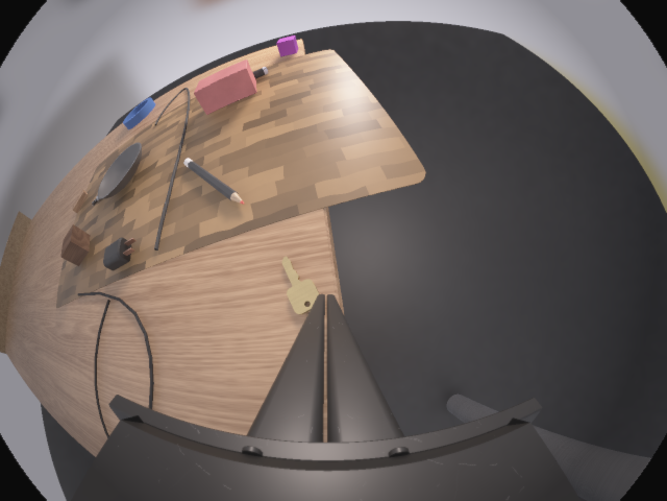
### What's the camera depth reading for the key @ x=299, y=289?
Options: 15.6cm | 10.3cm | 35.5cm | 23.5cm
15.6cm

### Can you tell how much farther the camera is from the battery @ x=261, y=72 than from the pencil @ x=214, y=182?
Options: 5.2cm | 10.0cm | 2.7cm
10.0cm

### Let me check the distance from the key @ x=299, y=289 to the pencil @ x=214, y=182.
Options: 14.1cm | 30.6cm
14.1cm

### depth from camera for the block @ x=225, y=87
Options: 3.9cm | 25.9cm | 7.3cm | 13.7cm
25.9cm

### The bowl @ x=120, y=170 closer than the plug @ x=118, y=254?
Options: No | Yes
No

